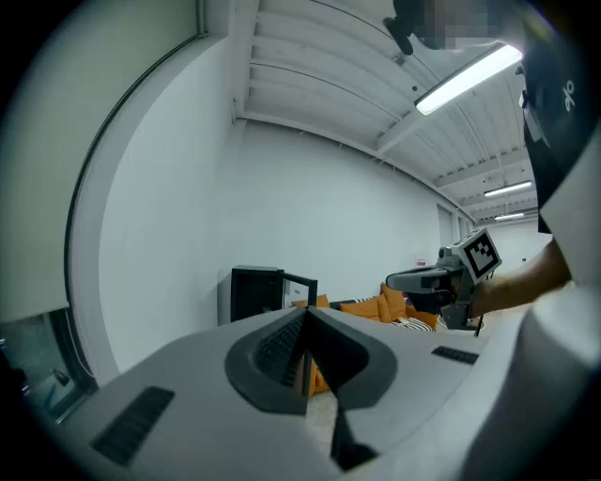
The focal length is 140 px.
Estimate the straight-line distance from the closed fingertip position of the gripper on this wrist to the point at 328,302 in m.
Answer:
1.479

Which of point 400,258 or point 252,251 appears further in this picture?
point 400,258

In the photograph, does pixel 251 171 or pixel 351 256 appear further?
pixel 351 256

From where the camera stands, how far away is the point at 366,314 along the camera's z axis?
1.421m

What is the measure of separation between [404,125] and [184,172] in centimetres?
236.0

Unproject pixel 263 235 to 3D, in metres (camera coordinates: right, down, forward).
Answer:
(-0.405, -0.026, 1.399)

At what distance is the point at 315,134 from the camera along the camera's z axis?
5.667 ft

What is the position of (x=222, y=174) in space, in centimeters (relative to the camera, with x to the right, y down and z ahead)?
(-84.1, -65.8, 127.8)

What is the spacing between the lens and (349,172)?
182.2cm

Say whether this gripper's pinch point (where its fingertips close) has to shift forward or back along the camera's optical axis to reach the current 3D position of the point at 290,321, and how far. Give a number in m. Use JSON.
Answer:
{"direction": "back", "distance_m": 0.029}

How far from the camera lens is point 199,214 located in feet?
3.364

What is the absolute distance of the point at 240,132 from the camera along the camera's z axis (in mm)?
1374

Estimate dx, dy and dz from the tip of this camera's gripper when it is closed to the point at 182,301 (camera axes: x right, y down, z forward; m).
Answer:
(-0.861, 0.393, 0.663)

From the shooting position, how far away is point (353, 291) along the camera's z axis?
1.645 metres

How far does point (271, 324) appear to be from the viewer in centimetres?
7.3

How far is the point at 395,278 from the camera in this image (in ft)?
0.694

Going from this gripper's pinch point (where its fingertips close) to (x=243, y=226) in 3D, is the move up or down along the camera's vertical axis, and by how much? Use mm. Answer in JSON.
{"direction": "up", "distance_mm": 163}

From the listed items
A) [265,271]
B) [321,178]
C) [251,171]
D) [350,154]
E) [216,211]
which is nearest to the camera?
[265,271]

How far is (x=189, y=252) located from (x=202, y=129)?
0.930m

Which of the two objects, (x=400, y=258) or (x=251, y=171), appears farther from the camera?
(x=400, y=258)

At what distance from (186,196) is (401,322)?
2.487 m

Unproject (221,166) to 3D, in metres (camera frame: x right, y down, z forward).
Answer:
(-0.866, -0.748, 1.279)

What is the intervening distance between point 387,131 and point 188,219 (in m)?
2.549

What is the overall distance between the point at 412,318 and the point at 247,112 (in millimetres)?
3282

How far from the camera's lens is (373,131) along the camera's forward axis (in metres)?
1.645

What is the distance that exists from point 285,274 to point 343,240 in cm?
95.3

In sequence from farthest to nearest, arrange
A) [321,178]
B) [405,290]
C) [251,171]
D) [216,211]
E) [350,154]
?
[350,154] > [321,178] > [251,171] > [216,211] > [405,290]
